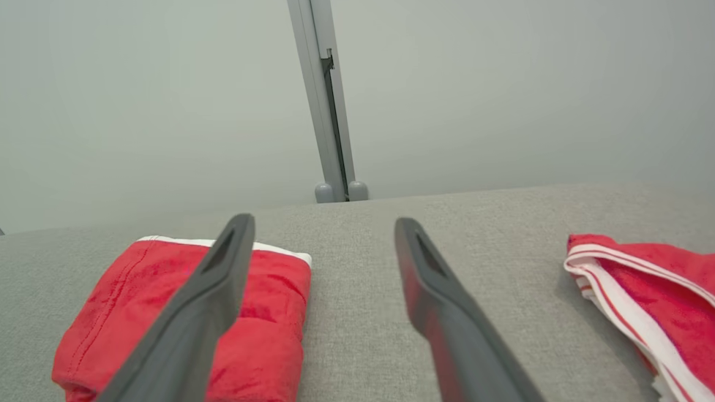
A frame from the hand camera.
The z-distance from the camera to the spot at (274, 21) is 0.60 m.
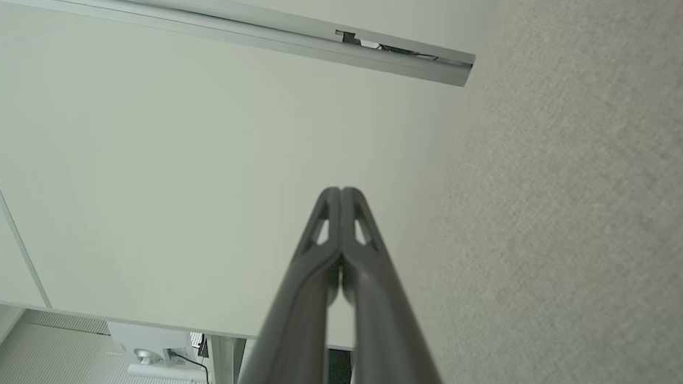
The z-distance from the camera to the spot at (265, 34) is 0.64 m.
